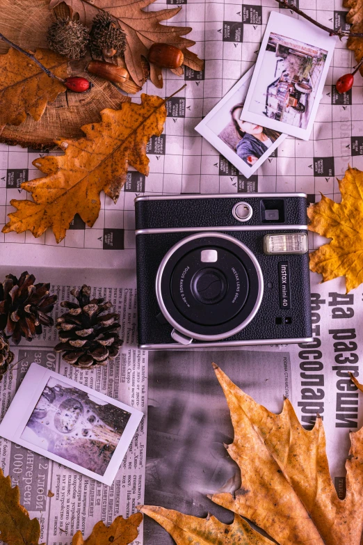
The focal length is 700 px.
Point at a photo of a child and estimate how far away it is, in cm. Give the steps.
Pixel: (238, 131)
Edge pixels: (223, 97), (255, 170)
Span in the image = √((255 − 223)² + (170 − 97)²) = 80 px
Actual span ≈ 5.9 cm
Distance = focal length × actual span ÷ span in the image = 700 × 5.9 ÷ 80 = 51.6 cm
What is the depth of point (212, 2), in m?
0.522
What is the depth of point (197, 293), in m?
0.462
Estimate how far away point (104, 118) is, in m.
0.504
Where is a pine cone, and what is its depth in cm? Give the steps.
Pixel: (87, 330)
Edge pixels: (83, 285), (92, 366)
Span in the image = √((92 − 83)² + (366 − 285)²) = 81 px
Actual span ≈ 5.6 cm
Distance = focal length × actual span ÷ span in the image = 700 × 5.6 ÷ 81 = 48.4 cm
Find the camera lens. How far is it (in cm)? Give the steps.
Pixel: (209, 286)
Edge pixels: (167, 321), (249, 251)
Span in the image = √((249 − 167)² + (321 − 251)²) = 108 px
Actual span ≈ 7.1 cm
Distance = focal length × actual span ÷ span in the image = 700 × 7.1 ÷ 108 = 46.0 cm
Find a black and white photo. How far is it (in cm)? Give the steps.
Pixel: (76, 426)
Edge pixels: (34, 408), (117, 443)
Span in the image = √((117 − 34)² + (443 − 408)²) = 90 px
Actual span ≈ 6.6 cm
Distance = focal length × actual span ÷ span in the image = 700 × 6.6 ÷ 90 = 51.3 cm
